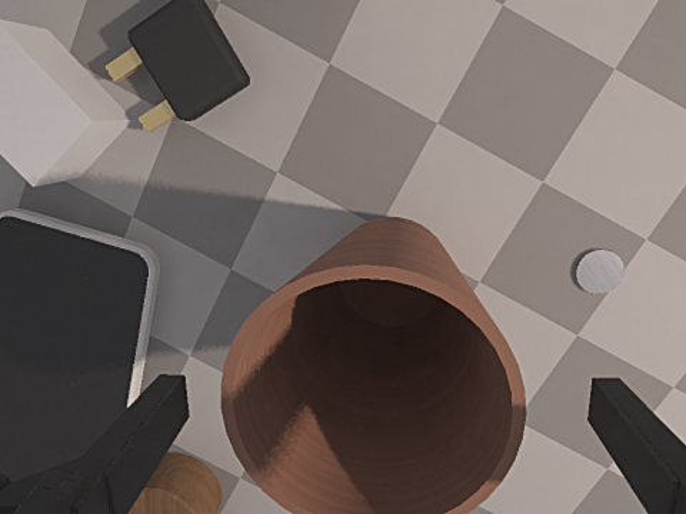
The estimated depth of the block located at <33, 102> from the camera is twenty centimetres.
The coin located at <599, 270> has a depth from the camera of twenty-one centimetres.
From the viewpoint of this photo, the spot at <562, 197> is twenty-one centimetres away.
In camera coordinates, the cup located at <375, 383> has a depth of nineteen centimetres.
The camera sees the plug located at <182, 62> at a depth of twenty centimetres.
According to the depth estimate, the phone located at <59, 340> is twenty-five centimetres from the camera.
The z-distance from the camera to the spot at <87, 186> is twenty-three centimetres.
